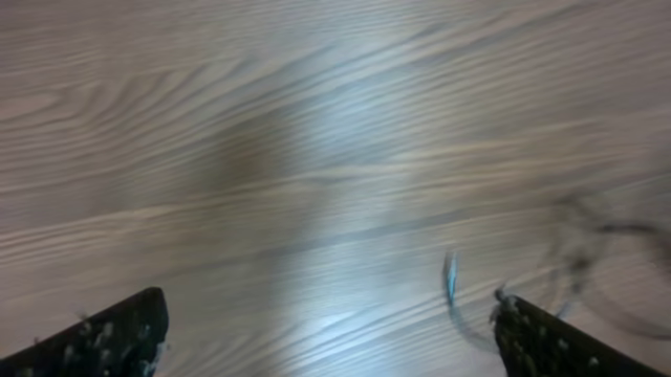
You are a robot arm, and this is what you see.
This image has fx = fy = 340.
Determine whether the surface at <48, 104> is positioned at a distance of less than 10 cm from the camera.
Nope
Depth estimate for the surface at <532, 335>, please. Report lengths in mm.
Roughly 79 mm from the viewpoint.
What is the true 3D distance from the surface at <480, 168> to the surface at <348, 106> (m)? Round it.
Estimated: 0.16 m.
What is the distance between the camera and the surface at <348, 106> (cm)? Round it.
It's 34 cm away.
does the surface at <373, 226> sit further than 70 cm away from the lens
Nope
